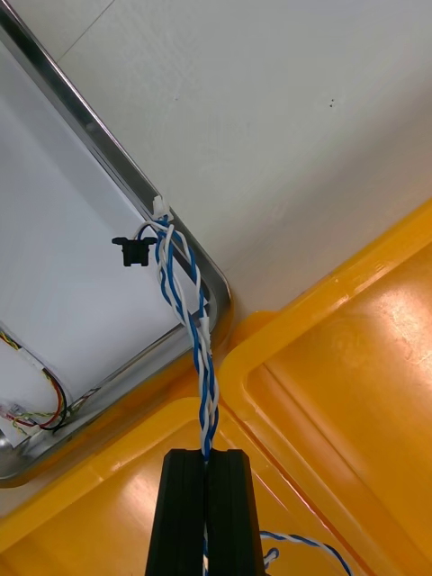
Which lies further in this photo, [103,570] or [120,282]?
[103,570]

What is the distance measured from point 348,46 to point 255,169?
0.309ft

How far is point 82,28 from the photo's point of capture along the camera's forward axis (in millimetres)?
230

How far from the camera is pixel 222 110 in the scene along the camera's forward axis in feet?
0.773

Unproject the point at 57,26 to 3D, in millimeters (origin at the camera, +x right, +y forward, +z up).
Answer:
(-100, 231, 172)

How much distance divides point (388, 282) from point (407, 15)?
16.8 centimetres

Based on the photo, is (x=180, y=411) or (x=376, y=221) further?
(x=376, y=221)

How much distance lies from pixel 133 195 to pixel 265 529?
0.965 ft

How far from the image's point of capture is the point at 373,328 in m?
0.260

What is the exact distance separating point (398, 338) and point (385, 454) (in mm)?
97

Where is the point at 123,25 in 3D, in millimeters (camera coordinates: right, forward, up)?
(-55, 229, 171)

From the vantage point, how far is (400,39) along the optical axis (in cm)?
22.0

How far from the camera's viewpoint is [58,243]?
26.0 centimetres

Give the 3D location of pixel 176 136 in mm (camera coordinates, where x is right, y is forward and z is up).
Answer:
(-21, 241, 103)

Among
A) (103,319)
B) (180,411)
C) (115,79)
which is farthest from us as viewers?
(103,319)

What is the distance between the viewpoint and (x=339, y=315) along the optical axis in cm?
26.0

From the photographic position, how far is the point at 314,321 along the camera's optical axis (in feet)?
0.641

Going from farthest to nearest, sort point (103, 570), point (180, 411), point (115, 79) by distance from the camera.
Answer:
point (103, 570), point (115, 79), point (180, 411)

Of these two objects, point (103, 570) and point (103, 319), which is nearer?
point (103, 319)

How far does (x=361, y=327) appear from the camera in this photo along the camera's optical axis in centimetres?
26.0

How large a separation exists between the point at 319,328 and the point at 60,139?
22.8 cm

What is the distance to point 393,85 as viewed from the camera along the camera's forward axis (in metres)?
0.225

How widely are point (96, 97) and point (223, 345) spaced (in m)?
0.194
